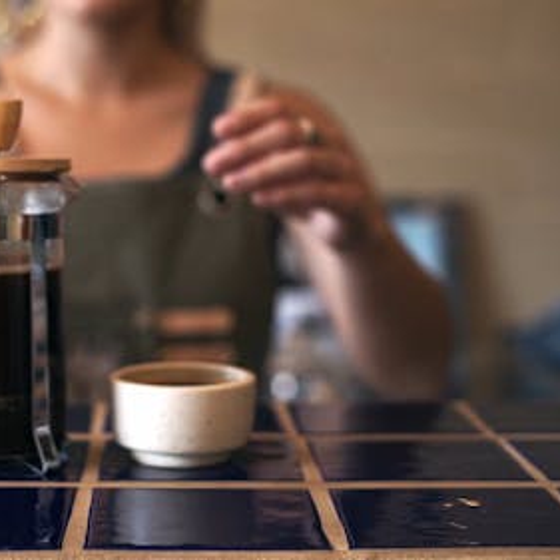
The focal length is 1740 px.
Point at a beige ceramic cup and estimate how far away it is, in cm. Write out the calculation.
Pixel: (182, 411)
Opposite edges: (114, 413), (254, 407)
Size in the image = √((254 - 114)² + (413 - 407)²) = 140 px
True size ≈ 7.9 cm
Depth = focal length · true size / size in the image = 1740 · 7.9 / 140 = 98.2 cm
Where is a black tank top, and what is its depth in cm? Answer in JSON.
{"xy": [154, 256], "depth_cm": 162.1}
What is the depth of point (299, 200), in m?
1.200
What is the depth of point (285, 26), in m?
2.546
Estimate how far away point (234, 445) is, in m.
0.994
